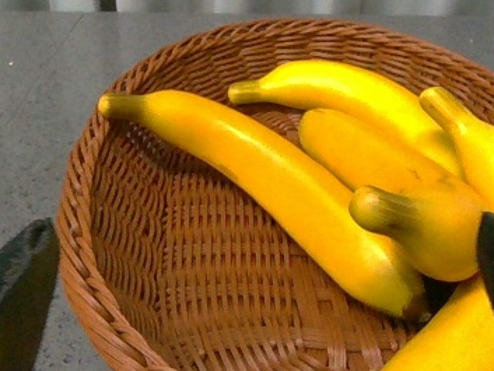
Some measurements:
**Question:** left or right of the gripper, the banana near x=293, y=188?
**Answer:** right

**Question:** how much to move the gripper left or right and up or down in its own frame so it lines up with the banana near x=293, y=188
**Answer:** 3.7 cm to the right / 11.3 cm down

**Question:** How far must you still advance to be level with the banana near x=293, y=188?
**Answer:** 15.4 cm

